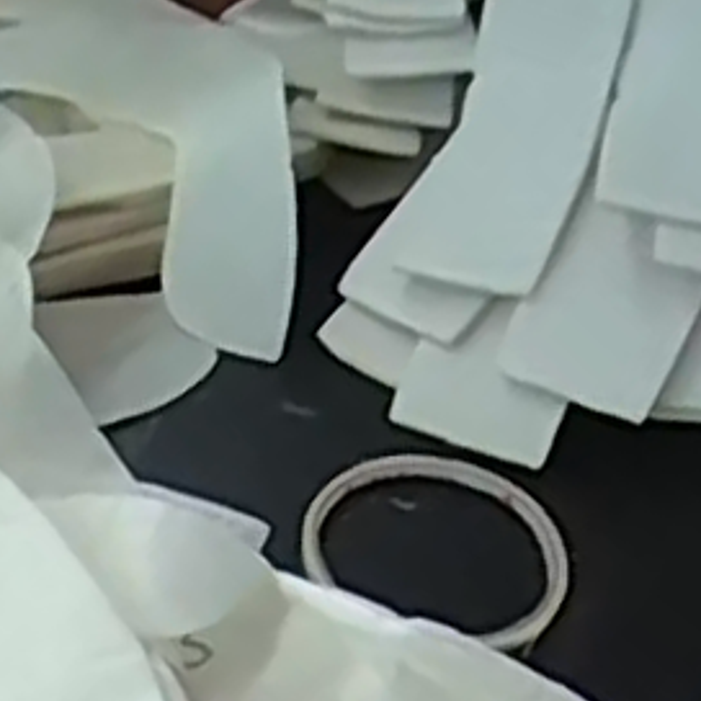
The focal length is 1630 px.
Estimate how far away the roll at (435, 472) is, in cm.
53.6
